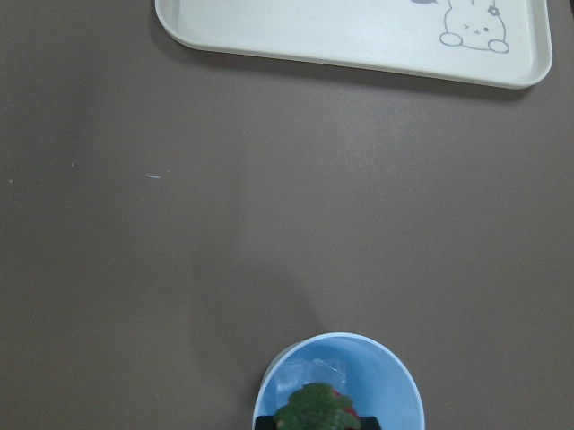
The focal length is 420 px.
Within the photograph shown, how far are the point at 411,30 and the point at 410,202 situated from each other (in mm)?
141

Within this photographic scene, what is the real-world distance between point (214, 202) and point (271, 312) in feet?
0.268

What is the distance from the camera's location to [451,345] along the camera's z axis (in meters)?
0.279

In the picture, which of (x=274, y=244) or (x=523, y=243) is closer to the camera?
(x=274, y=244)

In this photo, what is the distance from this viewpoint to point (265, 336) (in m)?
0.264

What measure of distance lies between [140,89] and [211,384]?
202 millimetres

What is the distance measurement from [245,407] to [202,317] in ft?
0.197

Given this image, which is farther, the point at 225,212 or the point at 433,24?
the point at 433,24

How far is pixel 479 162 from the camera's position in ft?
1.026

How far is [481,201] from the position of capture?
0.306 metres

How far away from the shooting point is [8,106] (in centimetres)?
27.5

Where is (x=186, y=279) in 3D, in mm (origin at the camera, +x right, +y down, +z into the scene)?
(-64, 39, 266)

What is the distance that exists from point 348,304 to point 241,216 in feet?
0.301

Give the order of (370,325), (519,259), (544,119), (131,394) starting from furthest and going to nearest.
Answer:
(544,119)
(519,259)
(370,325)
(131,394)

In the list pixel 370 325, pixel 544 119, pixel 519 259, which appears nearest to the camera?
pixel 370 325

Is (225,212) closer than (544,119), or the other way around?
(225,212)

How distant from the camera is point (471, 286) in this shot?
0.290m

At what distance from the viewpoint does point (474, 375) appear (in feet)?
0.908

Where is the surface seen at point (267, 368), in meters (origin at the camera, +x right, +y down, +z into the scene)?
(-0.012, 0.094, 0.259)

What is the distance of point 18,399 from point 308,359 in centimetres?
16.9

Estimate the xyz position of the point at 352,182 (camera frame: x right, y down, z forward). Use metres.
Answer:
(0.046, -0.025, 0.296)

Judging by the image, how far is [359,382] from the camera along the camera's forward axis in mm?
241

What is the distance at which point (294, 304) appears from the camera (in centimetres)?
27.1
